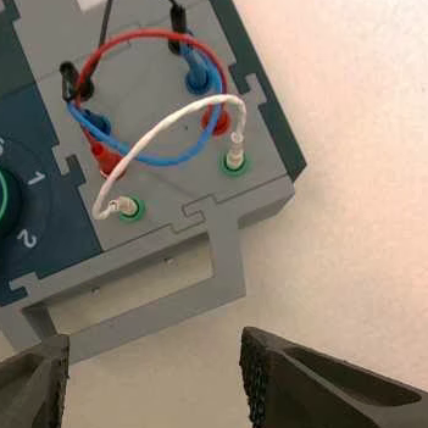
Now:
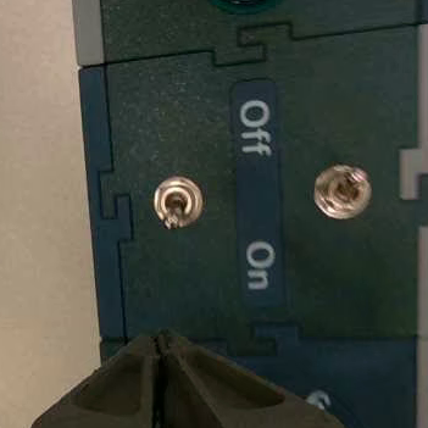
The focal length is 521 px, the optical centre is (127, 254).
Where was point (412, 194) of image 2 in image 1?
[2, 8]
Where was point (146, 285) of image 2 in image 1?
out of view
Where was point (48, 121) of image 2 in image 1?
out of view
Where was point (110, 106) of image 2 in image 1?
out of view
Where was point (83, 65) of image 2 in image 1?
out of view
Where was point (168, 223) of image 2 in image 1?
out of view
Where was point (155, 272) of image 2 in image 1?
out of view
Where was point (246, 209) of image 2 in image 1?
out of view
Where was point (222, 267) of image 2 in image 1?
out of view
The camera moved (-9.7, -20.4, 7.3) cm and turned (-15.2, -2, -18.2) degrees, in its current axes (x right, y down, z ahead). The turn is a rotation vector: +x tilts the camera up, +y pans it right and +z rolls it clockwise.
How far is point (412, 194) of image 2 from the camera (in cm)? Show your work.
Same point in image 1: (2, 8)
Lens distortion: small
Without the rotation = (2, 8) rotated by (15.2, 2, 18.2) degrees = (122, -218)
Shift in y = -218 - 194 = -412 px
Pixels from centre = -218 - 254 = -472 px
Depth = (focal length · move down - pixels from centre · move ahead) / shift = (521 · (-20.4) - (-472) · 7.3) / (-412) = (-10628.4 - (-3445.6)) / (-412) = -7182.8 / (-412) = 17.4 cm
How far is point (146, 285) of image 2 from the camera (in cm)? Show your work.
Same point in image 1: out of view, so can't triangulate
Estimated depth ≈ 19.6 cm
